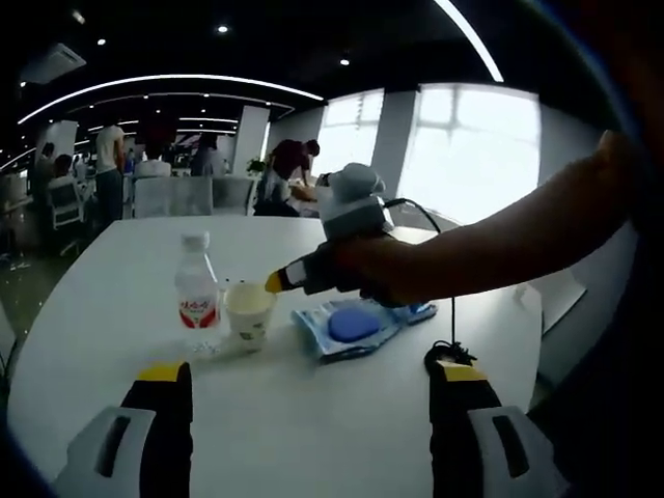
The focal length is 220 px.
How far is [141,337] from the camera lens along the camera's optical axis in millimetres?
244

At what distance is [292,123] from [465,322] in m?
5.636

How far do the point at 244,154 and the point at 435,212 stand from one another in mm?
4477

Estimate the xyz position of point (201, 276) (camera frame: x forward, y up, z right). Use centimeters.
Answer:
(21.7, -1.6, -13.2)

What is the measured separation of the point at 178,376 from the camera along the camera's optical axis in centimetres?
7.2

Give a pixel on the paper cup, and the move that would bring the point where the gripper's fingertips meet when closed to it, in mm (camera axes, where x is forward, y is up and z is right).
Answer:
(249, 312), offset (135, -13, -87)

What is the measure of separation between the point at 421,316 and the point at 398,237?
591 millimetres

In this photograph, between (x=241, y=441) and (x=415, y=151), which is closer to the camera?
(x=241, y=441)

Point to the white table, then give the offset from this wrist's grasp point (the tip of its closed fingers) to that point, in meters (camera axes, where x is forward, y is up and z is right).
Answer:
[312,414], offset (0.090, -0.129, -0.008)

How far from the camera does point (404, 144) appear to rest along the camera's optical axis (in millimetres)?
2456

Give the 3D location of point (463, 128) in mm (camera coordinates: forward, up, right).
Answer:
(1731, 1493, 1578)

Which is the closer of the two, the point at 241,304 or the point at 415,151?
the point at 241,304

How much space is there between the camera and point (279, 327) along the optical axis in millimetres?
344

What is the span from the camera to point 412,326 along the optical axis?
1.282 feet

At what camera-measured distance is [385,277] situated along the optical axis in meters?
0.191

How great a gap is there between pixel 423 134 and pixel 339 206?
2851 mm

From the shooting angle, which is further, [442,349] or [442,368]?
[442,349]

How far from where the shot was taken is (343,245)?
0.697 feet

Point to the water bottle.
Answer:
(196, 293)

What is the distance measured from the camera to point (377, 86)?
2.601 meters
